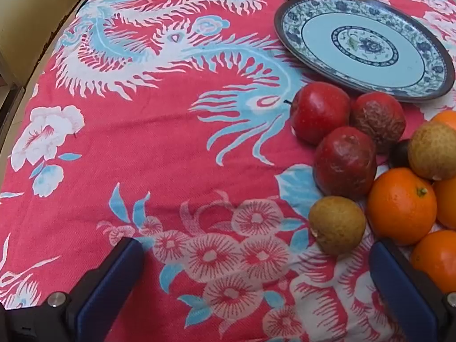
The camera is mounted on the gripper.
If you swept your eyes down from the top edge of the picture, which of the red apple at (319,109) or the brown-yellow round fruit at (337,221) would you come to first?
the red apple
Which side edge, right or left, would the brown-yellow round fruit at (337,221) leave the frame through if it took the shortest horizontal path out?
right
